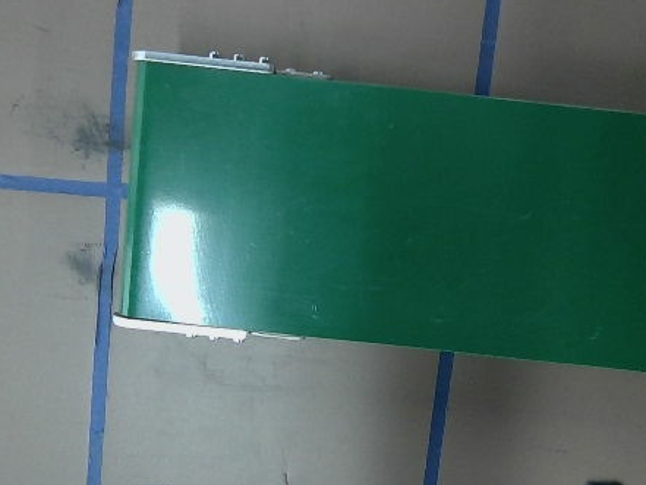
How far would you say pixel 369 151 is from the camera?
39.6 cm

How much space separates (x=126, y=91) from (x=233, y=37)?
0.267 feet

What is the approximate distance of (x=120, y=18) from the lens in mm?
456

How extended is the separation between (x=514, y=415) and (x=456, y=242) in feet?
0.51

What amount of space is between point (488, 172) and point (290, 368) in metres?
0.19

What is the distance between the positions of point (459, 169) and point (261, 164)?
0.379 ft

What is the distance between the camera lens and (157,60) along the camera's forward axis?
0.39 m

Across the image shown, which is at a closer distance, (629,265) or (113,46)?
(629,265)

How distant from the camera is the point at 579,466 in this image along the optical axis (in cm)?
48.0

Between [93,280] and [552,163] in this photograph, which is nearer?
[552,163]

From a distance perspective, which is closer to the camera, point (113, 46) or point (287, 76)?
point (287, 76)

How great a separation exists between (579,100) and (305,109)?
0.19 meters

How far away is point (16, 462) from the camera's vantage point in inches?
19.20

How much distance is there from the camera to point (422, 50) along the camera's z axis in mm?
455

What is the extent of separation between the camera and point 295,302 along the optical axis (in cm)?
40.3

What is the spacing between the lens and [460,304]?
1.319ft

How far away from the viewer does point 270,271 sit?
15.85 inches

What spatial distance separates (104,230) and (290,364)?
0.16m

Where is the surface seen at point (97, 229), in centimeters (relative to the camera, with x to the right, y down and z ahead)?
(-15.6, -0.9, 47.0)

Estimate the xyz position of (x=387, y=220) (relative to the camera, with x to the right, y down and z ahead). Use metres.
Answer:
(0.038, -0.013, 0.399)

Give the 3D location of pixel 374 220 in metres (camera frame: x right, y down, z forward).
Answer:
(0.030, -0.013, 0.399)
